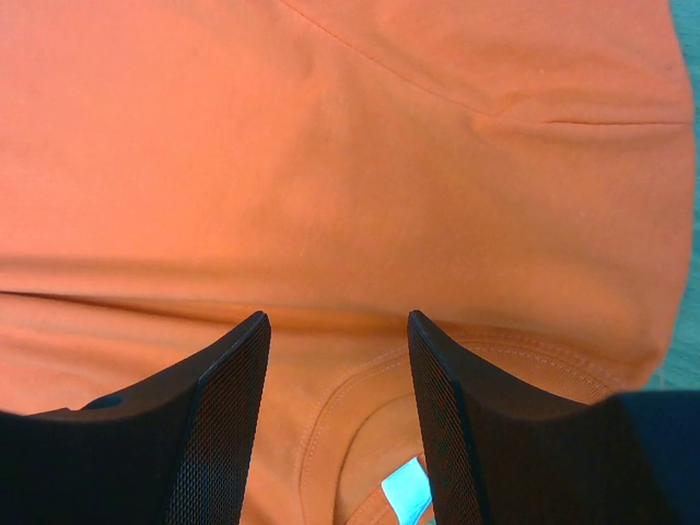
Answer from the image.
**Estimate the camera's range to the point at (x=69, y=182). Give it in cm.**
23.7

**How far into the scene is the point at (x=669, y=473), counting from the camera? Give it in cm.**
3.1

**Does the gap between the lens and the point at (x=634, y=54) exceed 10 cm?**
yes

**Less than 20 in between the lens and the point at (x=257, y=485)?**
yes

